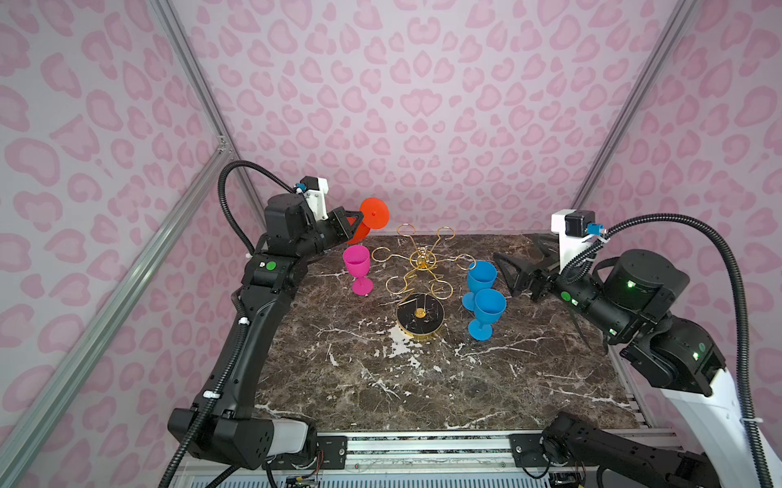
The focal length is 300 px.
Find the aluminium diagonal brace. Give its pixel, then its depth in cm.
(103, 317), 55.2 cm
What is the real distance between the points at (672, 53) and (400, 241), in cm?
92.4
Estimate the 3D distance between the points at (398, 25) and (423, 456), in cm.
106.5
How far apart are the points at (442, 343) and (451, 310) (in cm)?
11.9
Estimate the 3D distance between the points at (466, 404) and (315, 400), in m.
0.411
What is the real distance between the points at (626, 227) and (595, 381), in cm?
65.9
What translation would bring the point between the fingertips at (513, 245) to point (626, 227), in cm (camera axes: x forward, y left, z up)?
-14.8, -9.1, 1.5
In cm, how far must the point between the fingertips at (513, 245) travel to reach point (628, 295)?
20.2
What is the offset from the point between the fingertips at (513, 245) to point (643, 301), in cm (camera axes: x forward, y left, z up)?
-17.8, -8.9, -7.5
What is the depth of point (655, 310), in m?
0.359
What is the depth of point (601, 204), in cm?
104.7
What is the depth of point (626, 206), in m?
0.929
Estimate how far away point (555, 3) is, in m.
0.724
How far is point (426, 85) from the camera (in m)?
0.853
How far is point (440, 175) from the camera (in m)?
1.065
